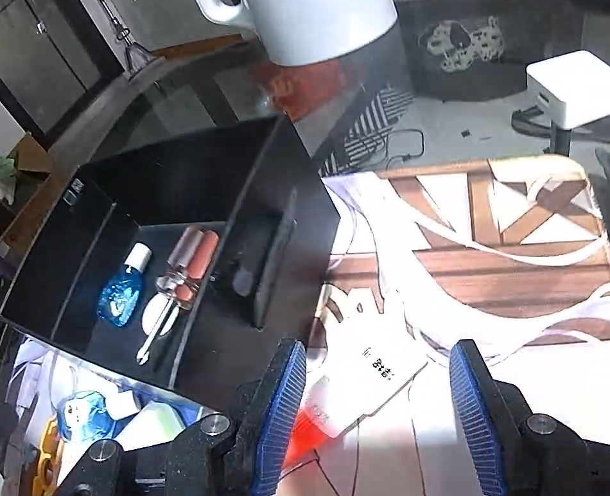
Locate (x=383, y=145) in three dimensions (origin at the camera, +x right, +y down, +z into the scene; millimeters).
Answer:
(48, -65, 240)

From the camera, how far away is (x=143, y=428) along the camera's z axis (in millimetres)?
167

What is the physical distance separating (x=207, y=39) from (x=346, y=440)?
2.07m

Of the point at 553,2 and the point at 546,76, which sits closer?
the point at 546,76

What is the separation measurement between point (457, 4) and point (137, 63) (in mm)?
2392

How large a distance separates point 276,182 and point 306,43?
0.799 feet

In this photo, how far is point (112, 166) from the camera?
22.9cm

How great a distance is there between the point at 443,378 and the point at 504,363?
26 mm

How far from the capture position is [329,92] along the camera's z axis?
1.001 ft

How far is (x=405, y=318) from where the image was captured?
0.17 metres

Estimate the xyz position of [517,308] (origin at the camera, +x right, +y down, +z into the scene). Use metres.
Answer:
(0.088, 0.025, 0.147)

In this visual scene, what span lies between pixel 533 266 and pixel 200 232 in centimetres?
17.2

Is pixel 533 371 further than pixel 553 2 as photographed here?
No

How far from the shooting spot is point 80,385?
0.750 ft

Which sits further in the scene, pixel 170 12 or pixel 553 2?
pixel 170 12

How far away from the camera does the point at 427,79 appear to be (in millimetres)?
267

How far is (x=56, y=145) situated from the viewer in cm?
203.6

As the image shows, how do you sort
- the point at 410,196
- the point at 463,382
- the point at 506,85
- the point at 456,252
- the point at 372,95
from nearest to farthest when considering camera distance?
the point at 463,382 < the point at 456,252 < the point at 410,196 < the point at 506,85 < the point at 372,95

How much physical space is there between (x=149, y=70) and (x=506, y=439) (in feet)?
8.51

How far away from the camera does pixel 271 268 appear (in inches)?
5.99

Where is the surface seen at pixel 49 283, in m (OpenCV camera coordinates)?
(-0.167, 0.021, 0.215)

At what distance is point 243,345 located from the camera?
0.14 metres

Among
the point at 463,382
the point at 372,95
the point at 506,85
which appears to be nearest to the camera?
the point at 463,382
